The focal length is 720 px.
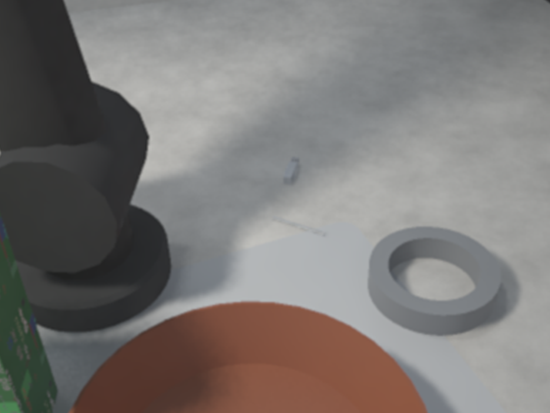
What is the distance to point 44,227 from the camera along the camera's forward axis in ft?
1.748

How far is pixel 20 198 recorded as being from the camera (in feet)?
1.697

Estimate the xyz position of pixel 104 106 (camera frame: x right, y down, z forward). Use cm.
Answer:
(-13.6, -8.0, 56.9)

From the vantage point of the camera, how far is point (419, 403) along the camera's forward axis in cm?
47.9

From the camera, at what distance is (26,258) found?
55.5cm

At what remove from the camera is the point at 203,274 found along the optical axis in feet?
2.113

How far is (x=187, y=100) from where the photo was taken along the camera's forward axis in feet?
2.913

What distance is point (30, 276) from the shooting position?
595 mm

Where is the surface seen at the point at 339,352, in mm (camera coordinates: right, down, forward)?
(48, 108, 536)

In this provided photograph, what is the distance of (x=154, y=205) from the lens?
0.724m

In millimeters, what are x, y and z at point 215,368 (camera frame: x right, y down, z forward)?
(-46, 125, 556)

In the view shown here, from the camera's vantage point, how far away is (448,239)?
638mm
